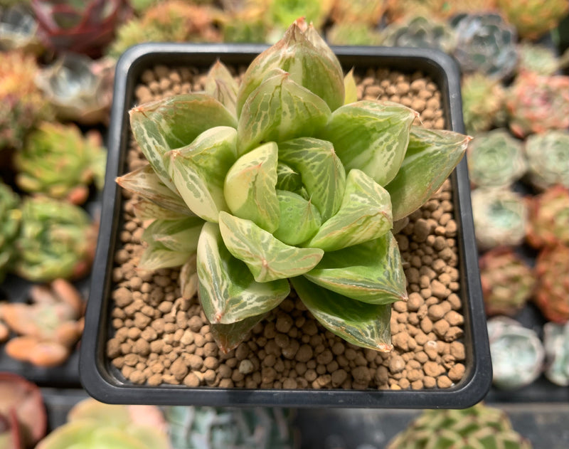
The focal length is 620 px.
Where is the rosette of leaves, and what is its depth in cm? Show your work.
Location: (286, 190)
Opposite edges: (132, 130), (394, 238)
Size in pixels = √((394 - 132)² + (238 - 130)²) = 283 px
Physical size ≈ 5.6 cm
Depth = focal length · physical size / size in pixels = 620 · 5.6 / 283 = 12.3 cm
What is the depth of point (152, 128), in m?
0.121
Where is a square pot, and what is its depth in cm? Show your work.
Location: (282, 396)
Opposite edges: (99, 234), (475, 265)
Size in pixels = √((475 - 99)² + (265 - 234)²) = 377 px
Physical size ≈ 8.7 cm
Depth = focal length · physical size / size in pixels = 620 · 8.7 / 377 = 14.3 cm
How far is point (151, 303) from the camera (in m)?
0.147
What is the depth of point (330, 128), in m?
0.125
